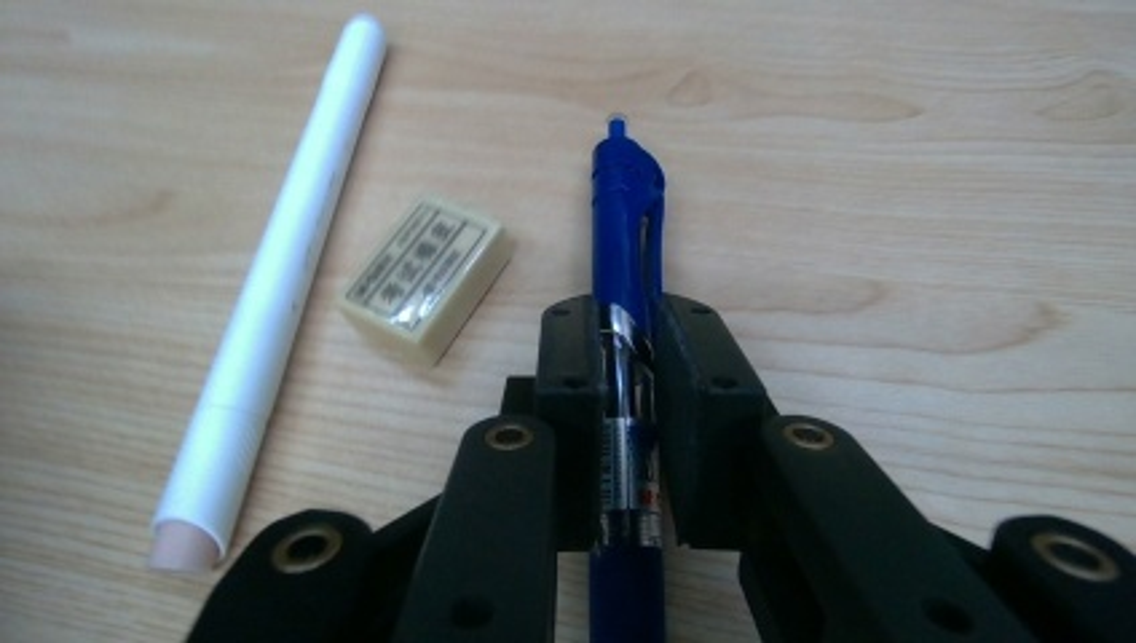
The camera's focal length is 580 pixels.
> What does the small cream rectangular eraser measure across? Roughly is fine. Say it as you would aloud.
Two centimetres
> what is distance of the blue plastic click pen to the camera
Roughly is fine. Say it as you would aloud.
Eleven centimetres
> What's the overall length of the small cream rectangular eraser? Roughly is fine. Say it as you would aloud.
Three centimetres
> Judging from the image, how far is the blue plastic click pen seen at (625, 253) from the long white cylindrical stick seen at (277, 288)? Roughly is fine. Say it as you would aloud.
Seven centimetres
> Give me the range from the camera to the long white cylindrical stick. Roughly is fine. Say it as you would aloud.
Twelve centimetres
> How far away from the viewer does the small cream rectangular eraser sit? Roughly is fine. Say it as you would aloud.
Twelve centimetres
